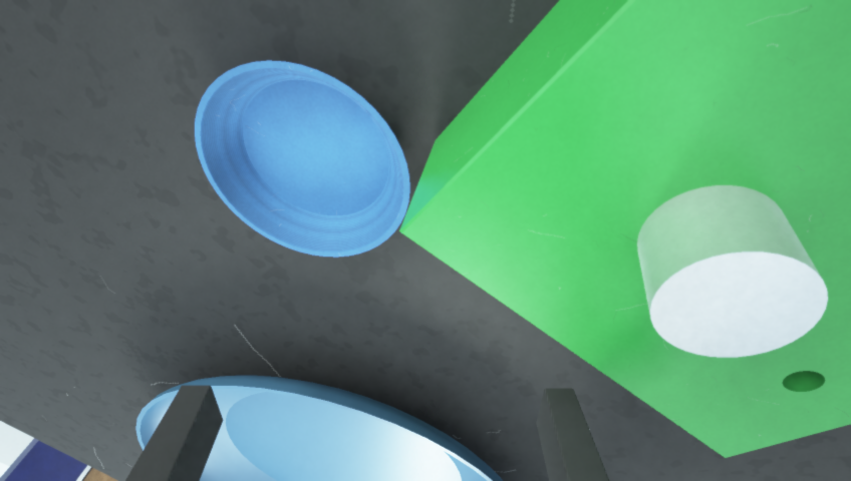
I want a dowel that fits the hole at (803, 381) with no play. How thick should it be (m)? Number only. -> 0.007
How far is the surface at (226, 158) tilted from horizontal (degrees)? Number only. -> 55
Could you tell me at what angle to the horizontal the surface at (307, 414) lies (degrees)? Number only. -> 0
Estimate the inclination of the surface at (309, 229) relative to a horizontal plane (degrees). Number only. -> 55
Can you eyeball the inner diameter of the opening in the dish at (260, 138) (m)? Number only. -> 0.052
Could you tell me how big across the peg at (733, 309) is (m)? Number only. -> 0.021
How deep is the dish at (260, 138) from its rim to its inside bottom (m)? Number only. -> 0.009
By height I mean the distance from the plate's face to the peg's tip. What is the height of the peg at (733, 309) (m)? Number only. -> 0.015
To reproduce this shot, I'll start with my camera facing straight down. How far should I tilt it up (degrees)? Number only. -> 42
